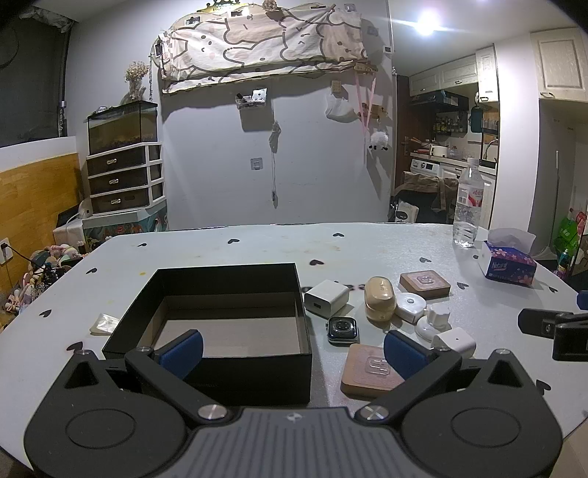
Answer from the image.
Comparing the white charger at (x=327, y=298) and the tank, the physically smaller object is the white charger.
Pushing the tank to the black box at (x=248, y=309) moves it, in depth from the camera, closer
direction to move the white charger to reach the tank, left or right: left
The side of the image the black box at (x=248, y=309) must move toward to reach the brown case at (x=427, y=284) is the right.
Distance to the camera of the tank, compared with the brown case at (x=427, y=284): farther.
In this shot, the vertical image direction of the tank with respect to the black box at (x=248, y=309) is up.
Sliding the white charger over to the tank would move it in the image in this vertical direction: up.
